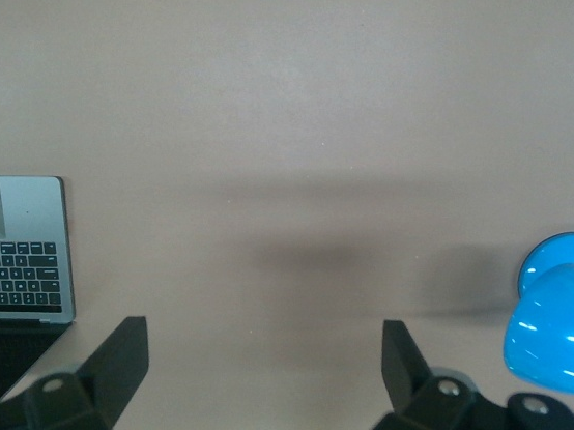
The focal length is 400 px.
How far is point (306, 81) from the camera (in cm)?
52.2
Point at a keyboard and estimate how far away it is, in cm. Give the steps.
Location: (10, 277)
Opposite edges: (11, 241), (11, 311)
Span in the image = 311 - 241 = 70 px
Real span: about 10.2 cm
Distance from the camera = focal length * real span / span in the image = 400 * 10.2 / 70 = 58.3 cm
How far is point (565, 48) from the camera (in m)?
0.512
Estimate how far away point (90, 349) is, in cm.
58.0
